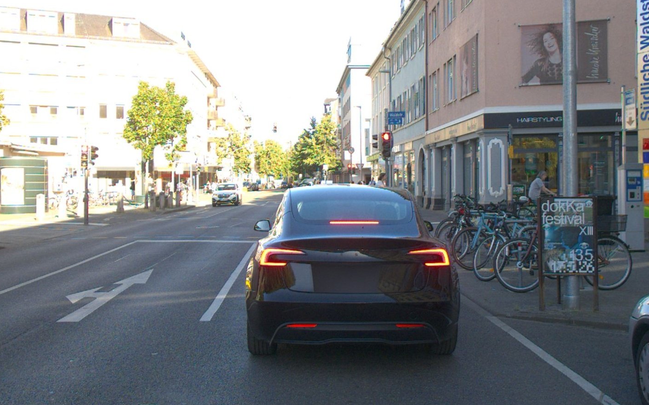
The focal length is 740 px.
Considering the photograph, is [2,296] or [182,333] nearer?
[182,333]

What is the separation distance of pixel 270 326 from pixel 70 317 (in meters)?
3.51

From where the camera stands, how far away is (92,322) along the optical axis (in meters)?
8.05

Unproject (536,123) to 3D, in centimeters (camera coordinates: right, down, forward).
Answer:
(765, -274, 2671)

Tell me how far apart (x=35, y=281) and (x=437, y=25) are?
2854 centimetres

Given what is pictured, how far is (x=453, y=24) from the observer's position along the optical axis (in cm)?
3291

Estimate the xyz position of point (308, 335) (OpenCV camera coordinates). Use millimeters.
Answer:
(-126, 976, 5769)

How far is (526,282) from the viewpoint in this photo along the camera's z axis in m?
10.7

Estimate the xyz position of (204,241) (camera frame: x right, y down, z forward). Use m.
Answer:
(-3.00, 0.92, 18.63)

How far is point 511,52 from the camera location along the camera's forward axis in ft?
88.7

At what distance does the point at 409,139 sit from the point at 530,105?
19.4 metres

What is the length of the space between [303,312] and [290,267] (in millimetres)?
368

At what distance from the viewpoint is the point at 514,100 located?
88.7ft

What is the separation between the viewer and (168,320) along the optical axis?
26.8 feet

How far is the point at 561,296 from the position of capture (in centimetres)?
924

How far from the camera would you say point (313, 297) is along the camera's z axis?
578 centimetres

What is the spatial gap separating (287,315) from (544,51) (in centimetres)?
2318

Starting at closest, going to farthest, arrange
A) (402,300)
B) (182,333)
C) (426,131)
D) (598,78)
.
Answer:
(402,300)
(182,333)
(598,78)
(426,131)

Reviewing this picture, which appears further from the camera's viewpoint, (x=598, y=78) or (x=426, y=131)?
(x=426, y=131)

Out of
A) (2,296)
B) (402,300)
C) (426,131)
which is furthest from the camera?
(426,131)

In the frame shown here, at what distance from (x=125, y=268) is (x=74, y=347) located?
6.66 meters

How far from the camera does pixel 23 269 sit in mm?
13747

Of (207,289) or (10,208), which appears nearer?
(207,289)
